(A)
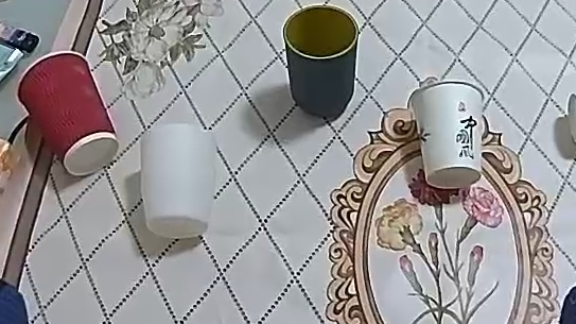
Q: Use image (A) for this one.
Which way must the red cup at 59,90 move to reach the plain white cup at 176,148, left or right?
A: right
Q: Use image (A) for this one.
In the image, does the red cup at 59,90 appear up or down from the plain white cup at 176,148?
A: up
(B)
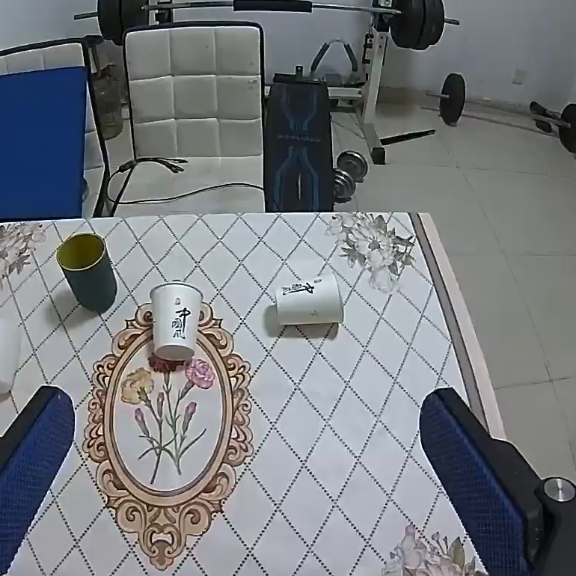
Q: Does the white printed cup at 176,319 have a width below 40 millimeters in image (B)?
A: No
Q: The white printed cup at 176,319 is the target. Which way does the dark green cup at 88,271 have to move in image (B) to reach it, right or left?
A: right
